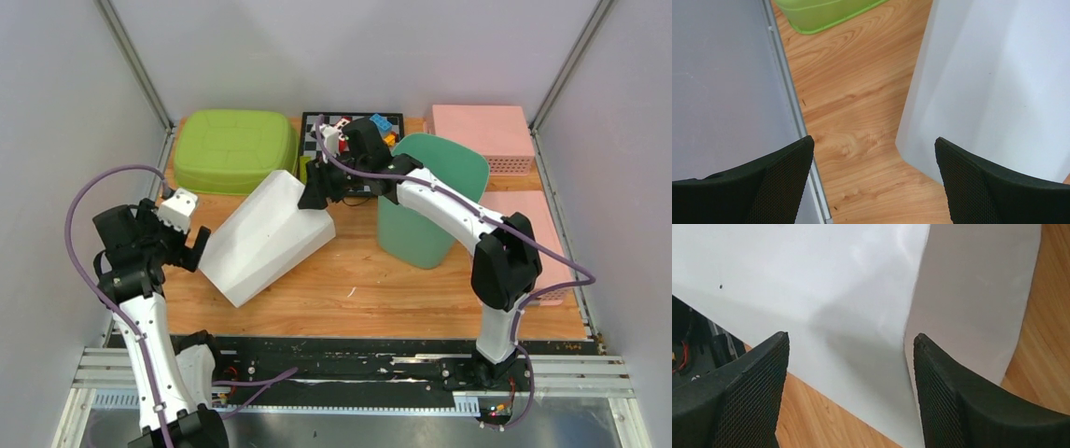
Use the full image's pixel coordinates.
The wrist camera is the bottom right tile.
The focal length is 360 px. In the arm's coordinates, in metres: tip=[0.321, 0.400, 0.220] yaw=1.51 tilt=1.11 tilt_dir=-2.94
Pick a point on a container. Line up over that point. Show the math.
Container: pixel (831, 236)
Where the gripper would land: (850, 340)
Offset right in the image ≈ -0.007 m
Offset up in the image ≈ 0.044 m
Image right, in the arm's axes = (cos(yaw), sin(yaw)) = (cos(1.51), sin(1.51)) = (0.061, 0.998)
Image up, in the arm's axes = (-sin(yaw), cos(yaw)) = (-0.998, 0.061)
Move = offset right * image right + offset up * image up = -0.007 * (0.061, 0.998) + 0.044 * (-0.998, 0.061) = (-0.044, -0.004) m
Goal = tip + move = (0.321, 0.400) + (-0.044, -0.004) = (0.277, 0.396) m
Distance to move = sqrt((-0.044)^2 + (-0.004)^2) = 0.044 m
Already lined up (within 0.02 m)? 0.044 >= 0.02, so no
